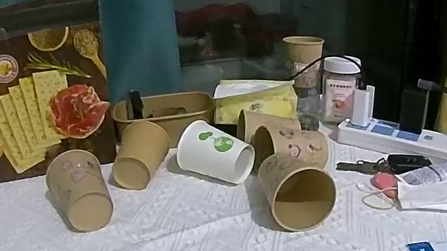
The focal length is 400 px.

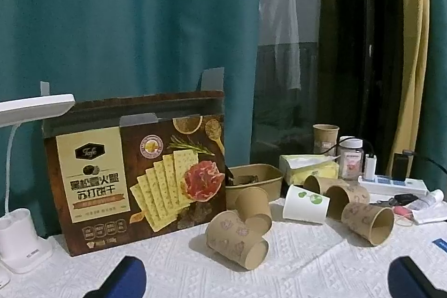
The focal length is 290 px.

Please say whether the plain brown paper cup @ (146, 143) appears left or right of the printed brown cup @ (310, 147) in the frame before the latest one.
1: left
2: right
1
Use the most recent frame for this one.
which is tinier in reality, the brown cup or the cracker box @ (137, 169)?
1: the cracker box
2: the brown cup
2
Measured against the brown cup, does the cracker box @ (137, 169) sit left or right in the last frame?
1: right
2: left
2
